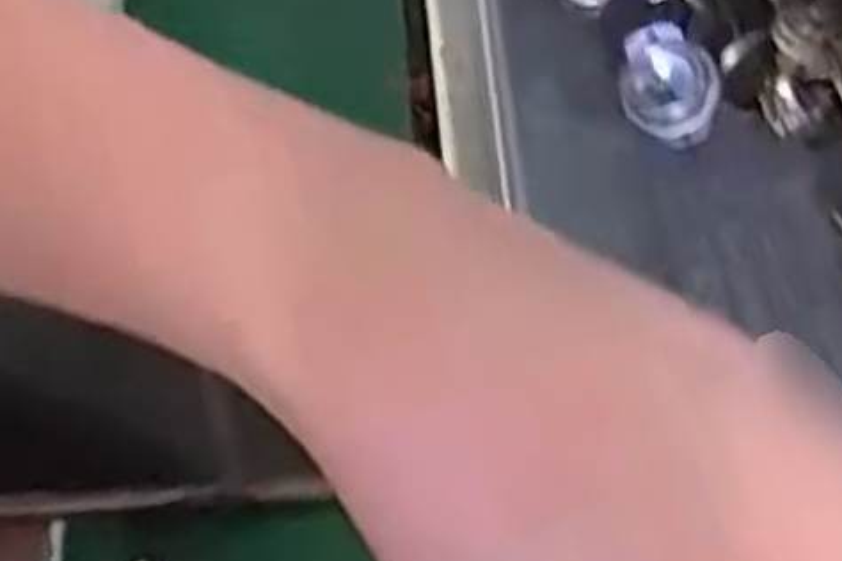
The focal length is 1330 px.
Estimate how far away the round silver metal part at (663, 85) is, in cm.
38.4
